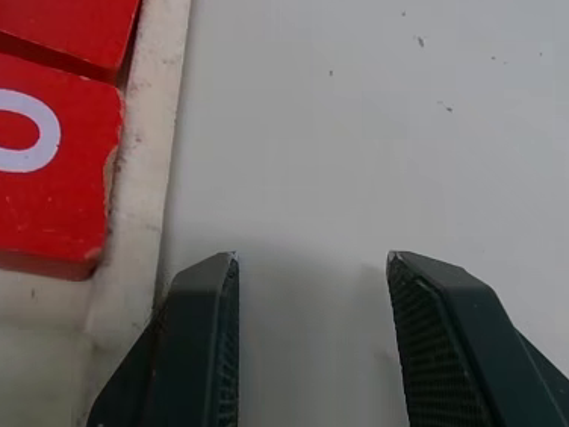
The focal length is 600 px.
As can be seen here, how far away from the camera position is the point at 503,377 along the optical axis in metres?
0.07

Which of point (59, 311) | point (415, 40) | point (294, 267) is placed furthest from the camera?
point (415, 40)

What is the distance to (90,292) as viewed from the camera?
0.09 meters

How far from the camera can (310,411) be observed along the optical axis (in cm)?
9.6

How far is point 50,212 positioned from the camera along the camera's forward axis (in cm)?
8.4

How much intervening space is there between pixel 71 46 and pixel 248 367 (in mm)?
60

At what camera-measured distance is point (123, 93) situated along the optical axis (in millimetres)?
105

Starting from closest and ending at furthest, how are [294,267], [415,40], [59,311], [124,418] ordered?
[124,418], [59,311], [294,267], [415,40]

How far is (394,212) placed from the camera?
0.403 ft

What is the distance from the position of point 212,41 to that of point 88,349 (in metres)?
0.07

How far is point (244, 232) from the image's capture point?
0.10 metres

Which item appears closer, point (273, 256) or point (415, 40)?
point (273, 256)

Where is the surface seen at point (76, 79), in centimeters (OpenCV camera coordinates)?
(-3.3, -2.1, 9.4)

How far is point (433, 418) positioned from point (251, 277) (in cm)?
3.8

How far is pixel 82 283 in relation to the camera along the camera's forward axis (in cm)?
8.8

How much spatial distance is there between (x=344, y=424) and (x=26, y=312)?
0.05 meters

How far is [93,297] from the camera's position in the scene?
88mm

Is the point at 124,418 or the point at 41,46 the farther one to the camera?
the point at 41,46

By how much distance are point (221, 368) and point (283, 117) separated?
0.208 feet

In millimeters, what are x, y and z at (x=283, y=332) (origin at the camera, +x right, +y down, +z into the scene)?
(0, 20, 101)

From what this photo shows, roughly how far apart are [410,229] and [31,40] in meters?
0.08

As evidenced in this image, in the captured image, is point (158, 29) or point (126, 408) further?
point (158, 29)

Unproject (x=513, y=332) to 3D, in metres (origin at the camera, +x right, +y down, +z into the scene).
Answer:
(0.027, 0.014, 0.073)
